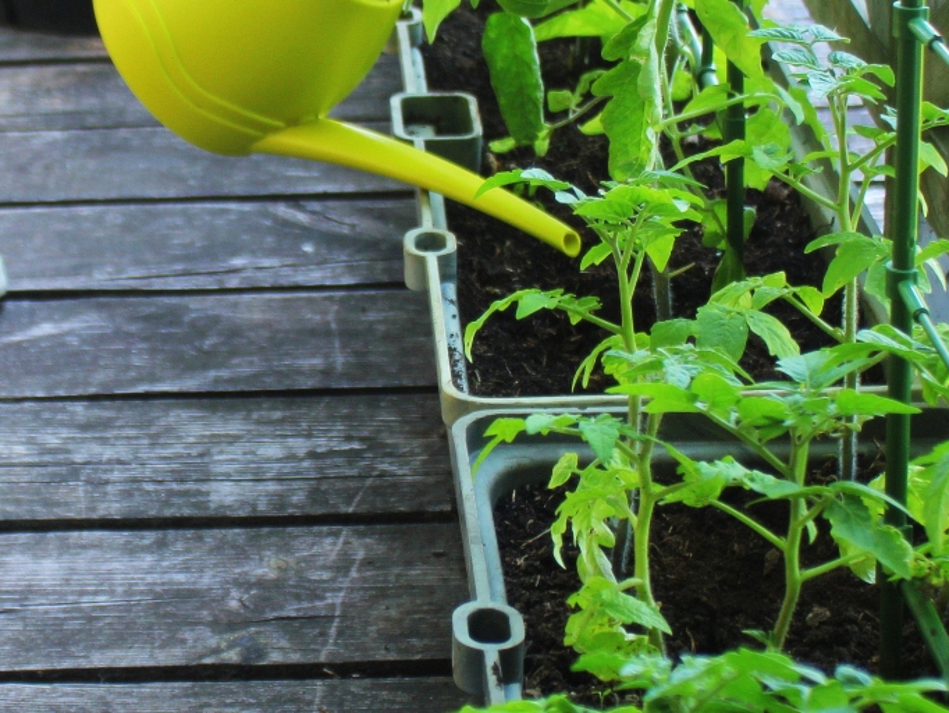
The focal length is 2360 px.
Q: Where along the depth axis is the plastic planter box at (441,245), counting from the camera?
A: 1.70 m
